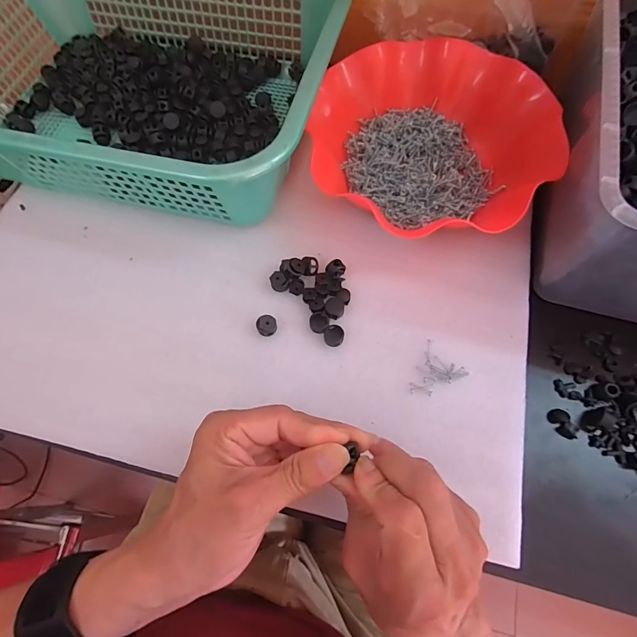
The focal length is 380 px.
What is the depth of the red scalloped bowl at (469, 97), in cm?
36.6
